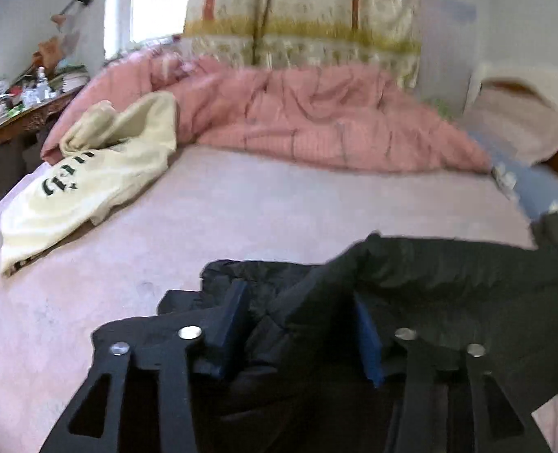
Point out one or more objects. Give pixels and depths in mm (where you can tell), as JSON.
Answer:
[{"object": "rumpled pink quilt", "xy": [317, 120], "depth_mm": 621}, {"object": "pink bed sheet", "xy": [235, 210], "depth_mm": 405}, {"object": "cluttered wooden side table", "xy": [15, 112]}, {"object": "large black garment", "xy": [439, 287]}]

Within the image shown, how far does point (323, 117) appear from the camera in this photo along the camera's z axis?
621mm

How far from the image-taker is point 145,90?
50.1 centimetres

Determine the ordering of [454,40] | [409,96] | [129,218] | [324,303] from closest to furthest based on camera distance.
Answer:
[324,303] < [129,218] < [409,96] < [454,40]

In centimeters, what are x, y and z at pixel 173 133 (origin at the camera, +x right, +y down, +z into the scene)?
(-25.2, -21.8, 52.8)

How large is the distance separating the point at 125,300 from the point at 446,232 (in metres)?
0.50

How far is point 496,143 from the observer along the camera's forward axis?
0.60m

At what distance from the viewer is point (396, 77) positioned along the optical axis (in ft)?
3.31

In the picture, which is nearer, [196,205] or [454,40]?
[196,205]

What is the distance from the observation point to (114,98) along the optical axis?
485 millimetres

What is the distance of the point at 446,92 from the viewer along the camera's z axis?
106.1 cm

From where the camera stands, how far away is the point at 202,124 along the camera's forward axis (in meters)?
0.61

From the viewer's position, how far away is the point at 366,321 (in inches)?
3.33

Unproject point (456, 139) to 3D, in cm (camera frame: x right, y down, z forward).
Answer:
(47.0, -23.2, 51.6)

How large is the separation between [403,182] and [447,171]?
0.21 meters

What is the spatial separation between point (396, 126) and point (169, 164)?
0.57 m

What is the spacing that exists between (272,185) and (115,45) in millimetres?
1595

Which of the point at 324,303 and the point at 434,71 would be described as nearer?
the point at 324,303
